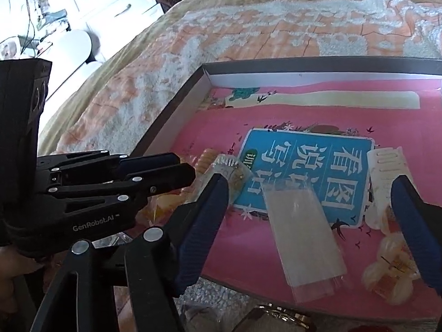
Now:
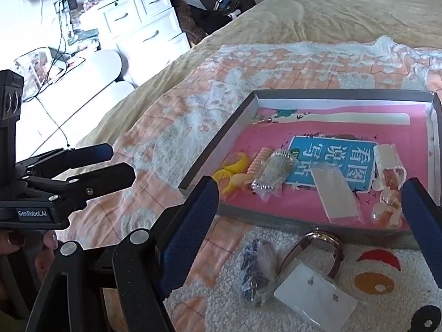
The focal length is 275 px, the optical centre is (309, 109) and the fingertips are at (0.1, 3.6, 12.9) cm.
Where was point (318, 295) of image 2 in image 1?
out of view
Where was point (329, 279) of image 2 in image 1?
out of view
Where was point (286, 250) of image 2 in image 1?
[232, 319]
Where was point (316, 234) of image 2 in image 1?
[270, 310]
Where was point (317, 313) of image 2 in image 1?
out of view
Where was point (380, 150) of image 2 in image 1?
[377, 152]
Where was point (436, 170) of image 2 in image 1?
out of view
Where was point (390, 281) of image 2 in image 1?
out of view
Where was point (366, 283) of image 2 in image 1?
out of view
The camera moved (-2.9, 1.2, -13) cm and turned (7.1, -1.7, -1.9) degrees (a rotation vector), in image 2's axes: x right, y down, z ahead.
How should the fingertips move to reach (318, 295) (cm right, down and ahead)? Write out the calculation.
Same point in image 1: out of view, so can't triangulate
Depth ≈ 18.4 cm
Right of the camera ≈ 0.7 cm
Down from the camera ≈ 14.8 cm
From the fingertips = (right, down, depth) - fingertips = (0.7, 14.8, 18.4) - (0.1, 3.6, 12.9) = (0.6, 11.2, 5.5) cm
Between the fingers? no
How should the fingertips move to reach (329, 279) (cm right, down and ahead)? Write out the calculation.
Same point in image 1: out of view, so can't triangulate
Depth ≈ 20.7 cm
Right of the camera ≈ 1.7 cm
Down from the camera ≈ 14.8 cm
From the fingertips = (right, down, depth) - fingertips = (1.7, 14.8, 20.7) - (0.1, 3.6, 12.9) = (1.6, 11.2, 7.8) cm
Between the fingers? no
